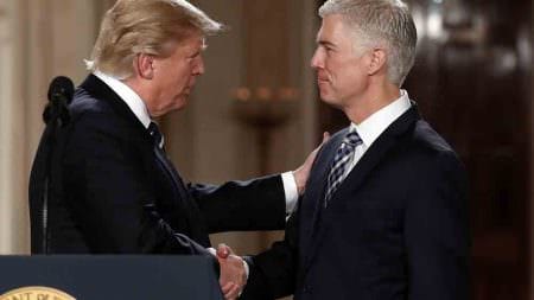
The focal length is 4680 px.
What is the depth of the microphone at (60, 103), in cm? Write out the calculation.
Opposite edges: (64, 75), (53, 123)
Real size across the view ≈ 10.0 cm
Size in pixels = √((64 - 53)² + (123 - 75)²) = 49 px
Distance = focal length · real size / size in pixels = 4680 · 10.0 / 49 = 955.1 cm
